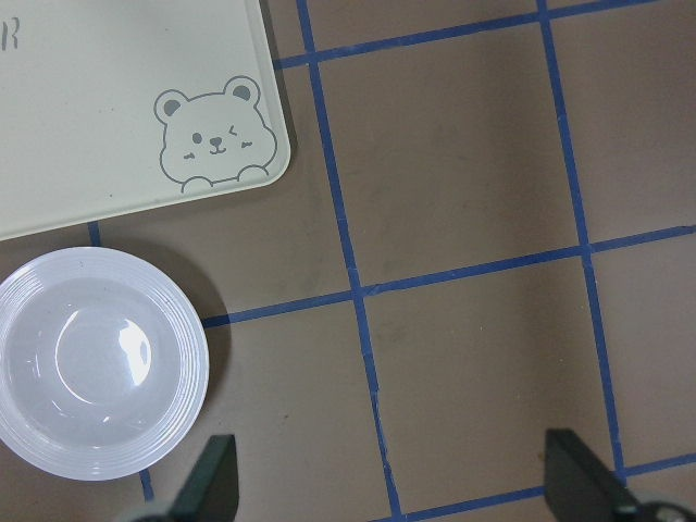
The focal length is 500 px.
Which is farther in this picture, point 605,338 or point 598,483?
point 605,338

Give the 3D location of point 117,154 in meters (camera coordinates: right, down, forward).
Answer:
(-0.233, -0.101, 0.495)

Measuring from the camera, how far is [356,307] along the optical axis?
1.679ft

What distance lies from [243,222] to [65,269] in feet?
0.554

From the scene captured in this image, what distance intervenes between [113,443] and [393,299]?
0.308m

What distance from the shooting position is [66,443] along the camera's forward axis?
484mm

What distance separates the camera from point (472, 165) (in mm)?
510

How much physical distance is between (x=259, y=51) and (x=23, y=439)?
43.9 cm

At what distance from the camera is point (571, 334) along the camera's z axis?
1.709 feet

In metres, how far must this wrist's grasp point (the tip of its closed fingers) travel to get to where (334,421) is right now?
0.373

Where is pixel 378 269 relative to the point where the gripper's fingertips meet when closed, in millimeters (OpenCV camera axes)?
(14, -48, 351)

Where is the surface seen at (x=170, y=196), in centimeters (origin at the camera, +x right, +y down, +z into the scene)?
(-18.3, -6.1, 49.8)

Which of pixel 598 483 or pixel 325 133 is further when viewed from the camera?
pixel 325 133

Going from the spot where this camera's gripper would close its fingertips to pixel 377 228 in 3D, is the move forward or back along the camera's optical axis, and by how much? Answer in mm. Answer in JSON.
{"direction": "forward", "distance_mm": 350}

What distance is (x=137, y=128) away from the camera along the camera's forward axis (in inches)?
19.47

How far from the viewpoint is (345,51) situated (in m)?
0.501

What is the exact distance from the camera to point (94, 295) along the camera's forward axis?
1.595ft

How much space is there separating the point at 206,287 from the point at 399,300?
196 mm

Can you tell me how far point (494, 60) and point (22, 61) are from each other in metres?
0.467

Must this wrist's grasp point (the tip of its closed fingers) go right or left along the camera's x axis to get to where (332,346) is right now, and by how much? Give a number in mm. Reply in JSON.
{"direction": "left", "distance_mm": 34}

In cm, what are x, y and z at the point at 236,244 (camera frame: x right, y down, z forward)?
(-11.8, -1.3, 50.4)

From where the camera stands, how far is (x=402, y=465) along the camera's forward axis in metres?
0.520

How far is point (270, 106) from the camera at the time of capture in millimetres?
498

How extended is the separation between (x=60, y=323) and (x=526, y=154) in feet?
1.624
